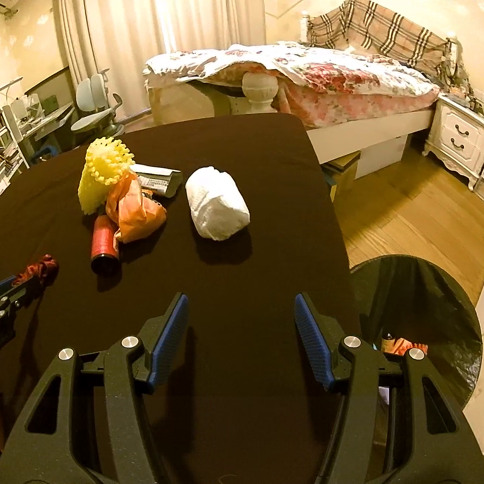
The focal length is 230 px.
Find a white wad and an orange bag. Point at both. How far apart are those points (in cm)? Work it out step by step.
White wad: at (217, 207), depth ≈ 14.2 cm
Orange bag: at (135, 209), depth ≈ 15.9 cm
Offset across the image ≈ 6.5 cm
Depth offset = 15.9 - 14.2 = 1.7 cm
Straight-line distance = √(offset across the image² + depth offset²) = √(6.5² + 1.7²) = 6.7 cm
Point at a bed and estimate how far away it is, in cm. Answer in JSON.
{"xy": [316, 82], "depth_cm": 53.1}
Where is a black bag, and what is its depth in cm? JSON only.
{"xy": [424, 294], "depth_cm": 25.6}
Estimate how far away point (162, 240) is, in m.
0.17
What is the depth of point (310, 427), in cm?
8.2
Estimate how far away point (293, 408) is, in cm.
9.0
